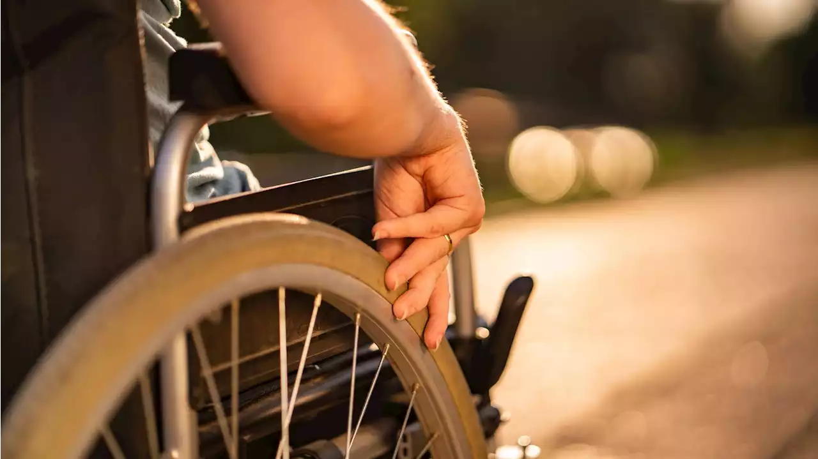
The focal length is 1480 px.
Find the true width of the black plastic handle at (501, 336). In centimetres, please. 2.5 cm
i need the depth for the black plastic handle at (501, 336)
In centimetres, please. 146.0 cm
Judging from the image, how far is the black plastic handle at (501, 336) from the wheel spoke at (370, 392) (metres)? 0.238 m
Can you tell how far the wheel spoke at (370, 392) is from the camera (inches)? 49.6 in
